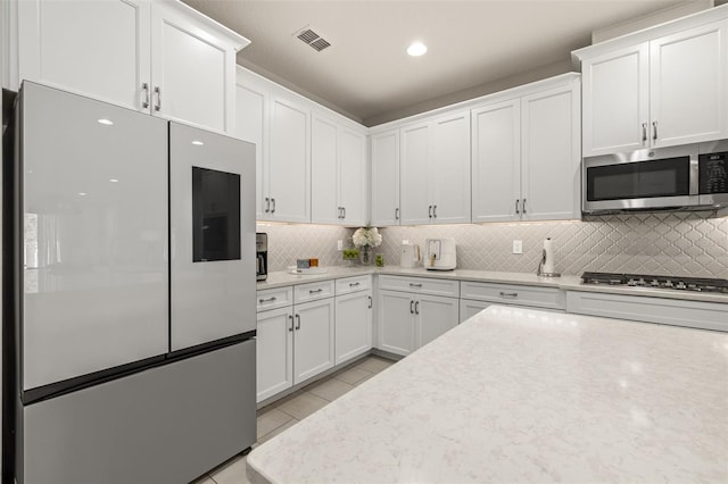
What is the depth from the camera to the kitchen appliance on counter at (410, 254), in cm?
358.0
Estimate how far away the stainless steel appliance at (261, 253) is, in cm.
258.4
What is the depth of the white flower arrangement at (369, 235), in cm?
372.7
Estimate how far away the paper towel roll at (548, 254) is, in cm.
281.2
